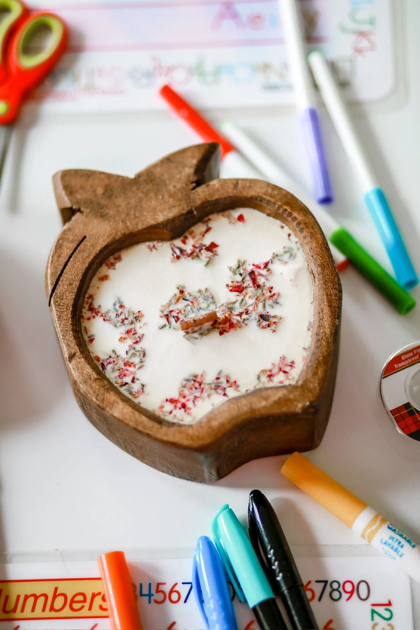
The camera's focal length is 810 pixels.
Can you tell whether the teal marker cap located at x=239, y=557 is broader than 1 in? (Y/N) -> N.
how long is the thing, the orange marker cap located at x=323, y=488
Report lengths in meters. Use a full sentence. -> At full length, the orange marker cap located at x=323, y=488 measures close to 0.042 m.
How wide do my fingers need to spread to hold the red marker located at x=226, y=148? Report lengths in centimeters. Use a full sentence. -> The real width of the red marker located at x=226, y=148 is roughly 1.1 cm.
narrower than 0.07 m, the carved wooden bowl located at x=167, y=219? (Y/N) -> N.
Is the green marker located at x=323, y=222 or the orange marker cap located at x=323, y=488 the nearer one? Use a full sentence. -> Weighing the green marker located at x=323, y=222 against the orange marker cap located at x=323, y=488 for camera distance, the nearer is the orange marker cap.
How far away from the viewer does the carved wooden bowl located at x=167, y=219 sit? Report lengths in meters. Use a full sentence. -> The carved wooden bowl located at x=167, y=219 appears at a camera distance of 0.398 m.
